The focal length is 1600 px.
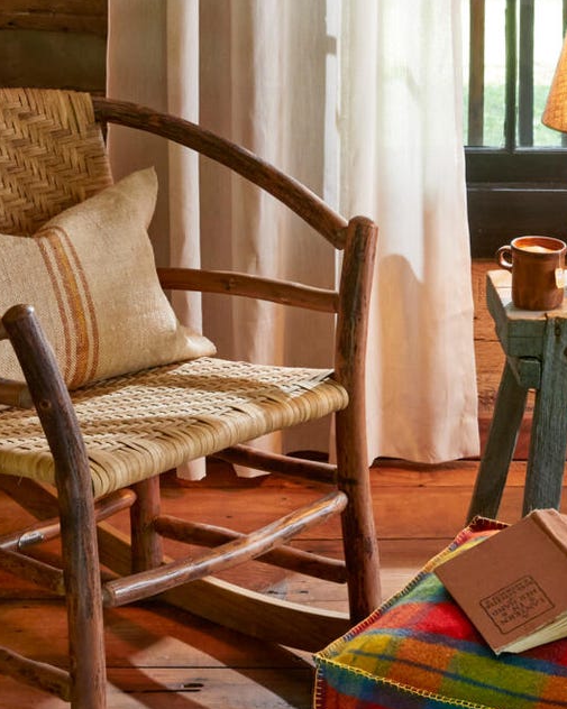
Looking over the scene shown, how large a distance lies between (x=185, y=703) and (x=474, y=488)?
2.22 feet

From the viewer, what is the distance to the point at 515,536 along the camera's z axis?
1.64 m

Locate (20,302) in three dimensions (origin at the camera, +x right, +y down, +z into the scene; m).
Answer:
(-0.35, -0.07, 2.15)

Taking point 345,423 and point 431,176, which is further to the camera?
point 431,176

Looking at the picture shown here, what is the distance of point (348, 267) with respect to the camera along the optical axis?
2.21 metres

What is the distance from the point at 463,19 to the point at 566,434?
43.2 inches

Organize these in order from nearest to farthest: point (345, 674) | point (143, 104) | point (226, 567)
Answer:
point (345, 674), point (226, 567), point (143, 104)

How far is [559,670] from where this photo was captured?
148 cm

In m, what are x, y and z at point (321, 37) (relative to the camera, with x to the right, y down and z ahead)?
(0.07, -0.56, 2.86)

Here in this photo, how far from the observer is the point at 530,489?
2.27 metres

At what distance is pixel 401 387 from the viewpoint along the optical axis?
302 cm

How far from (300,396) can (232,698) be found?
44 centimetres

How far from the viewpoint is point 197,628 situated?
2.45 meters

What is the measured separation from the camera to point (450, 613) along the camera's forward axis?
62.5 inches

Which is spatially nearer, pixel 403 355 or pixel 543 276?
pixel 543 276

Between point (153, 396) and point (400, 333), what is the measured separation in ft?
2.92

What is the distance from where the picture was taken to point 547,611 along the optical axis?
1.51 meters

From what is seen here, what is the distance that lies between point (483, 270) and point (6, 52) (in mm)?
989

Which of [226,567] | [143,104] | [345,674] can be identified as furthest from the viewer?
[143,104]

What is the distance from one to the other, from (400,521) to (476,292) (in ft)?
1.77

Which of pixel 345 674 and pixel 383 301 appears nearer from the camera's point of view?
pixel 345 674

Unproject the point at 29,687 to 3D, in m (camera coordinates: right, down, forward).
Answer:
(-0.35, 0.46, 2.21)

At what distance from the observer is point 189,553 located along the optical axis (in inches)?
107
